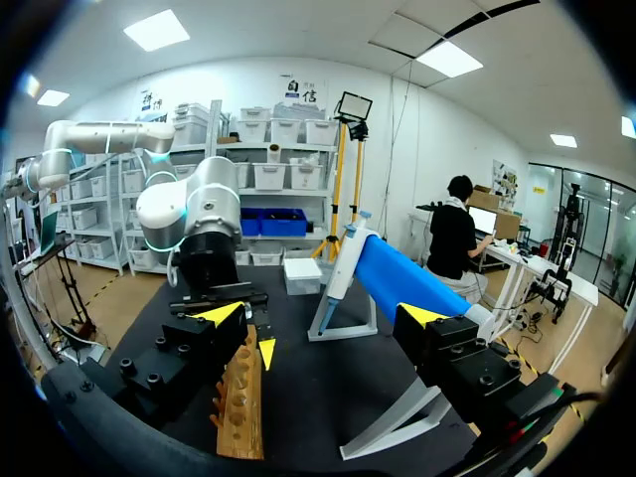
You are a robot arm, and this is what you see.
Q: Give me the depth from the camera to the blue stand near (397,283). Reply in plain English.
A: In this image, the depth of the blue stand near (397,283) is roughly 8.6 in.
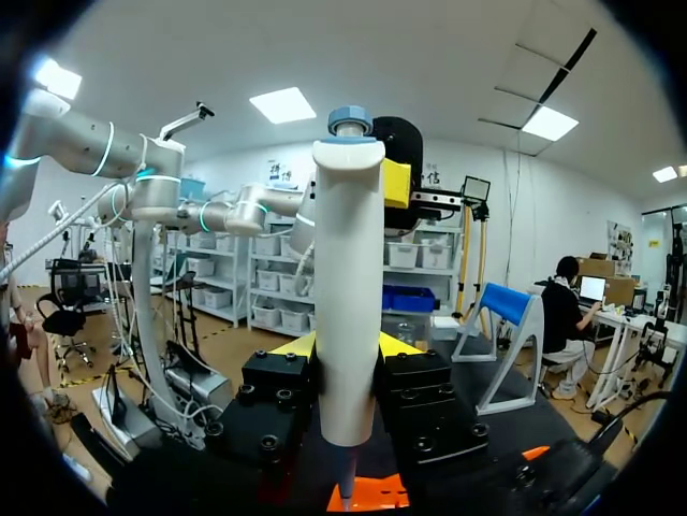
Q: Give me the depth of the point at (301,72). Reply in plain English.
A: In this image, the depth of the point at (301,72) is roughly 61.2 in.
